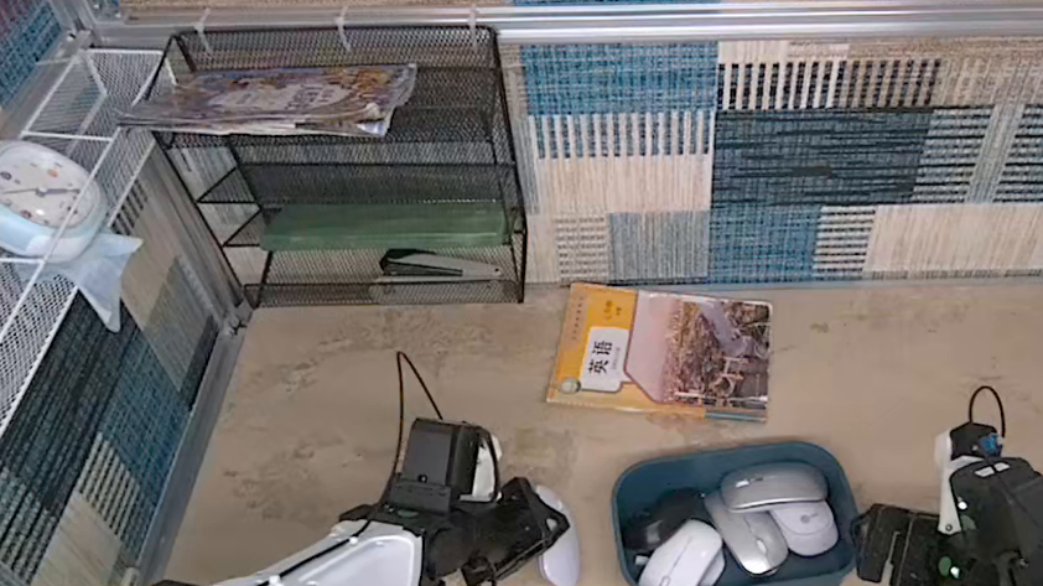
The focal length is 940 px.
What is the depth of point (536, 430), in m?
1.089
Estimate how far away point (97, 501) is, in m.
0.966
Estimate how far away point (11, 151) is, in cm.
76.9
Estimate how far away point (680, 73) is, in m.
1.028
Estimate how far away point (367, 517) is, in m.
0.698
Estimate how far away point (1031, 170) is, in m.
1.138
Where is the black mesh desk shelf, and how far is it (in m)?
(383, 169), 1.129 m
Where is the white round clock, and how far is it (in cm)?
(20, 198), 76.1 cm
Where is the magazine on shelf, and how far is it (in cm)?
(358, 99), 88.7 cm
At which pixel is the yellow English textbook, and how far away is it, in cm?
(686, 354), 114.5 cm
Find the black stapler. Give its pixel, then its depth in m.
(398, 263), 1.112 m
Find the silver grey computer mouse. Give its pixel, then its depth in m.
(758, 488), 0.992 m
